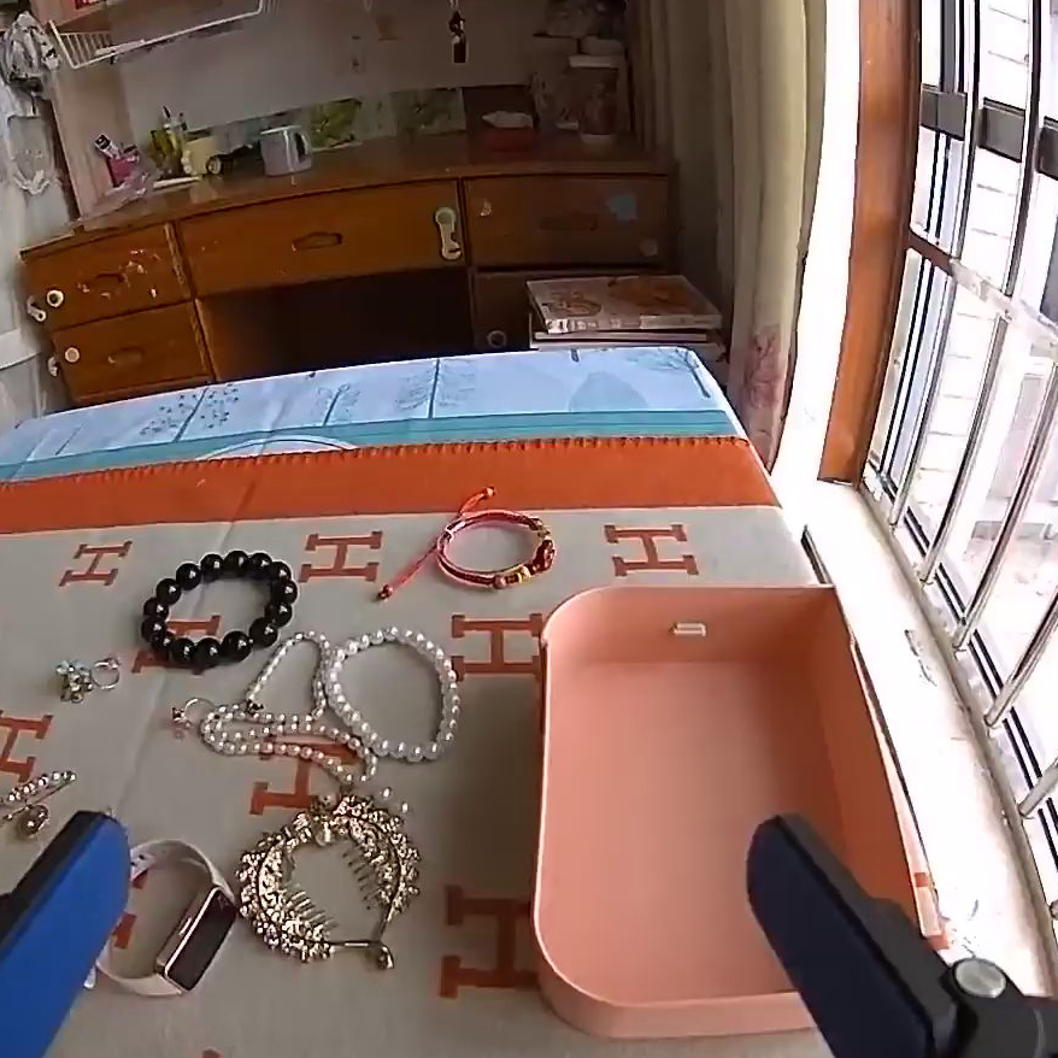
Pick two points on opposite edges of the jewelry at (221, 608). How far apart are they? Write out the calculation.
Physical size ≈ 8.9 cm
Edge pixels: (142, 638), (293, 581)
Apparent size = √((293 − 142)² + (638 − 581)²) = 161 px
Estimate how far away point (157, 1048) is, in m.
0.226
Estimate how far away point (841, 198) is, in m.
0.589
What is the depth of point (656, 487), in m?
0.437
